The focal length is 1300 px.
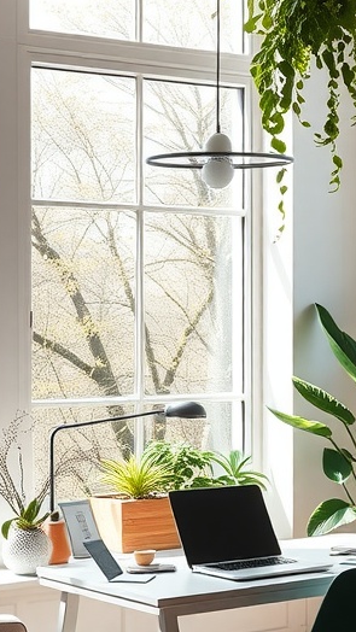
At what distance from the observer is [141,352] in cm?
572

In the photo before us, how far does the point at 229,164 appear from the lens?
13.0 ft

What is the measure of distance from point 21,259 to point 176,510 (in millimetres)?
1668

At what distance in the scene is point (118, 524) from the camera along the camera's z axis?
5.20m

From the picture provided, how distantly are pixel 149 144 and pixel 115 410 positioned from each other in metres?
1.19

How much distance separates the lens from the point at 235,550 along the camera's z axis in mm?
4153

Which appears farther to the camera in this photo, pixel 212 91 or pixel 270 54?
pixel 212 91

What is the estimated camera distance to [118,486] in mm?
5326

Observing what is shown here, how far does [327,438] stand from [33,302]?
4.70 ft

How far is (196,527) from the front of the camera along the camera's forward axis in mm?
4121

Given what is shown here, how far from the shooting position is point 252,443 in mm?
6023

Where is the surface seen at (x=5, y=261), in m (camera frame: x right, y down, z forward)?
(-0.70, -0.22, 5.34)

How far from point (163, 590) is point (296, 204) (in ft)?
8.47

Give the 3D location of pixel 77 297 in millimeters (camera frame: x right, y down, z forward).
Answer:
(-427, -79, 5569)

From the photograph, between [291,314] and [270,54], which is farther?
[291,314]

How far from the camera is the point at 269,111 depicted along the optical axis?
4.10 metres

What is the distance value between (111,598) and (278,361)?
229 centimetres

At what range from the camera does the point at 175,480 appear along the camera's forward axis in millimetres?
5418

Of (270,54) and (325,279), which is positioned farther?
(325,279)

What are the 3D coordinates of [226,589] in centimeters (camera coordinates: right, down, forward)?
(14, 79, 372)

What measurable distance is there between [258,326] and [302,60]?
2.24 metres
